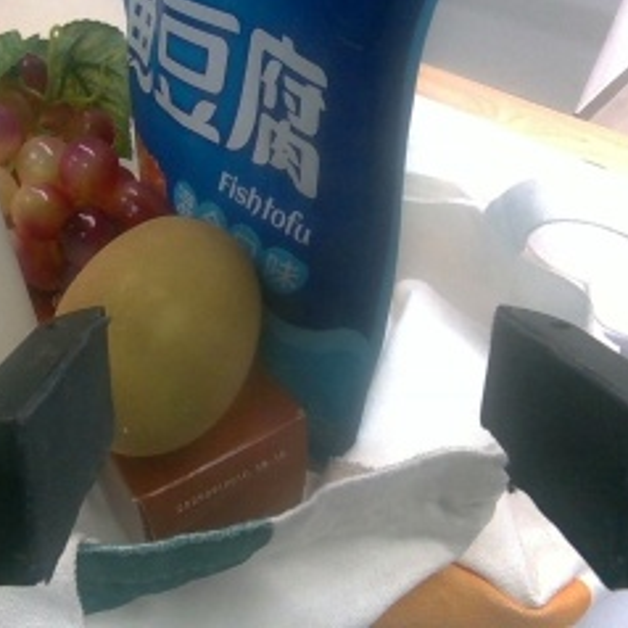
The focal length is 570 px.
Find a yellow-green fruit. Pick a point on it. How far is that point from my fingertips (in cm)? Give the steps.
Where the fingertips would meet: pixel (291, 354), depth ≈ 11.2 cm
Yellow-green fruit: pixel (167, 333), depth ≈ 12.6 cm
Forward = object depth − fingertip depth = 12.6 − 11.2 = 1.4 cm
Right of the fingertips ≈ -2.6 cm
Down from the fingertips ≈ -0.4 cm
Straight-line distance = √(forward² + right² + down²) = √(1.4² + (-2.6)² + (-0.4)²) = 3.0 cm
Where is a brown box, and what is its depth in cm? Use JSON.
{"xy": [222, 471], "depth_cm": 15.6}
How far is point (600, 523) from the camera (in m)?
0.075
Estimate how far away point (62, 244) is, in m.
0.187
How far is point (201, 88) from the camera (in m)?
0.166
